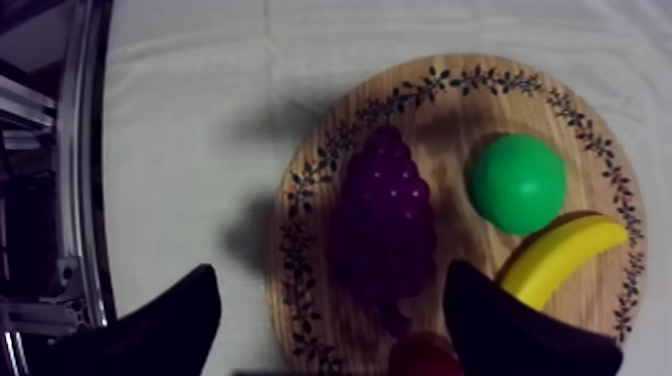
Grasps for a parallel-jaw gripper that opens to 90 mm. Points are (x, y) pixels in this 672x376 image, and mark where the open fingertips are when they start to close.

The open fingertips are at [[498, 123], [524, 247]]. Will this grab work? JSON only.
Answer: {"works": true}

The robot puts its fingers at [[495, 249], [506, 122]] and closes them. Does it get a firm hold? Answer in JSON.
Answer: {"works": true}

